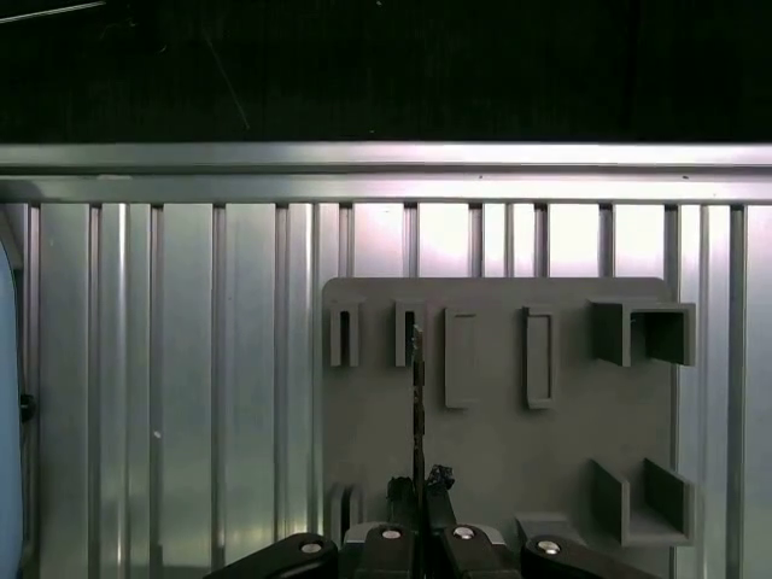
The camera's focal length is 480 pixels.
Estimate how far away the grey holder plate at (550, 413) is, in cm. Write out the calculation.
Physical size: about 20.7 cm
Edges: (325, 427), (673, 427)
Size in the image = 673 - 325 = 348 px
Depth = focal length * physical size / size in the image = 480 * 20.7 / 348 = 28.6 cm
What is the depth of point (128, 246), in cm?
29.5
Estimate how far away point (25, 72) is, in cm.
106.6
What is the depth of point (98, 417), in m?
0.296
